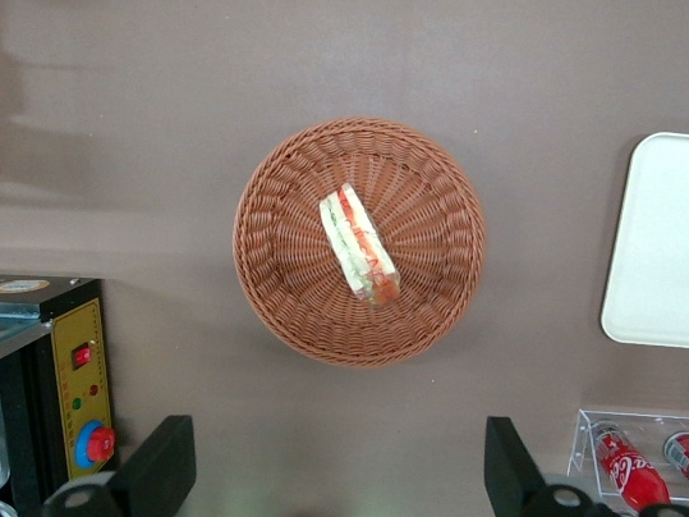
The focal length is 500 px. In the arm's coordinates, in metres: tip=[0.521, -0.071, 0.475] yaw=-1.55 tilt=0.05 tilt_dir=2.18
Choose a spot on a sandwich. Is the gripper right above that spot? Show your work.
Sandwich: at (361, 246)
Spot straight below the gripper: (380, 247)
Offset right in the image ≈ -0.021 m
Offset up in the image ≈ 0.001 m
Image right, in the arm's axes = (cos(yaw), sin(yaw)) = (cos(-1.55), sin(-1.55)) = (0.021, -1.000)
Image up, in the arm's axes = (-sin(yaw), cos(yaw)) = (1.000, 0.021)
Move = offset right × image right + offset up × image up = -0.021 × (0.021, -1.000) + 0.001 × (1.000, 0.021) = (0.001, 0.021) m
Target = tip + move = (0.521, -0.071) + (0.001, 0.021) = (0.522, -0.050) m
Distance to move = √(0.001² + 0.021²) = 0.021 m
Lined up (within 0.02 m)? 0.021 ≥ 0.02, so no
